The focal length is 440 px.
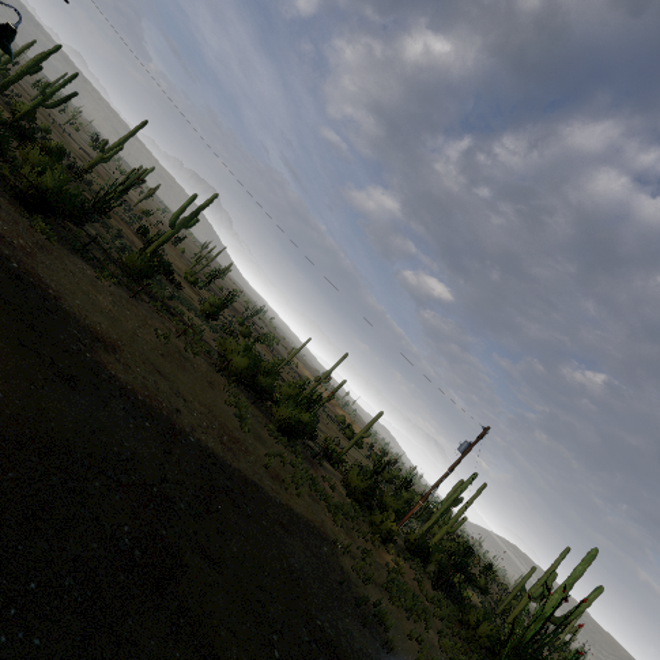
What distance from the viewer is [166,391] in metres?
13.4

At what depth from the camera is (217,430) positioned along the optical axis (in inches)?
585

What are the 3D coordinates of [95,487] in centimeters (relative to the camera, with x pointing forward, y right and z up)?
(705, -350, -235)

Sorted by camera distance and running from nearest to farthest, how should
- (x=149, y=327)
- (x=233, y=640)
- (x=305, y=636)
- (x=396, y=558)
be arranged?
(x=233, y=640) < (x=305, y=636) < (x=149, y=327) < (x=396, y=558)

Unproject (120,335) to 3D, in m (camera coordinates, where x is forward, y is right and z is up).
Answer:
(13.69, -6.22, -0.10)

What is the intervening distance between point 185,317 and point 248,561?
2449 cm

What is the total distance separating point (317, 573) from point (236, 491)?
3275 mm

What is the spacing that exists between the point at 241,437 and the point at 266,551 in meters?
6.48

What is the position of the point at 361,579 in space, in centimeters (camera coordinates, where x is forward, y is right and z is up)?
(1545, 114, -854)

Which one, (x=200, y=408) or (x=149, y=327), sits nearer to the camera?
(x=200, y=408)

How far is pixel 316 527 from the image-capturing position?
15.7 metres

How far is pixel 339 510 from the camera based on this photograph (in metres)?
18.7

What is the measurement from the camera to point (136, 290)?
66.9 ft

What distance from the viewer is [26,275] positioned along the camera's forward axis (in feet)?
36.0

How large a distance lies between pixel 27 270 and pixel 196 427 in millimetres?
5919

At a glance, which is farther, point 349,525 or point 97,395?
point 349,525

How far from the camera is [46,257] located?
13.9m

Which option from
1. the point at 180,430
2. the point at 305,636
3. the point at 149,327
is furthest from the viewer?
the point at 149,327

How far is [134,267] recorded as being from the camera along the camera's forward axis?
22497 mm

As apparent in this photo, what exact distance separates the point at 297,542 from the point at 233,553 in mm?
4125

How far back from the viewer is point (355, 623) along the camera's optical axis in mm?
11814

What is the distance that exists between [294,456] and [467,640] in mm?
11985

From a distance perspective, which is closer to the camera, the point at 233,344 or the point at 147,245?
the point at 233,344
